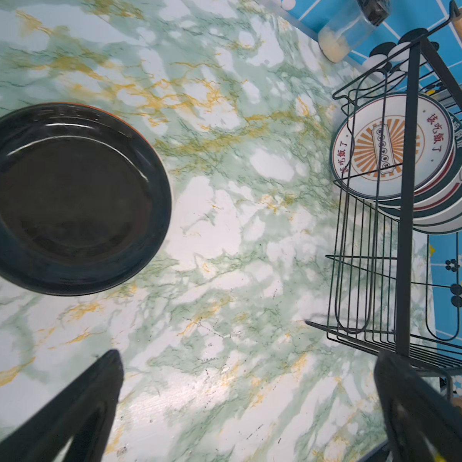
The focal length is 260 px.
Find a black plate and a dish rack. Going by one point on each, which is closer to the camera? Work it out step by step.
Black plate: at (62, 196), depth: about 23.3 cm
Dish rack: at (373, 284), depth: about 52.8 cm
Depths: 23.3 < 52.8
Answer: black plate
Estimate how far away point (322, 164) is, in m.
0.47
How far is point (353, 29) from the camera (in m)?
0.46
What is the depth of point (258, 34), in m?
0.40
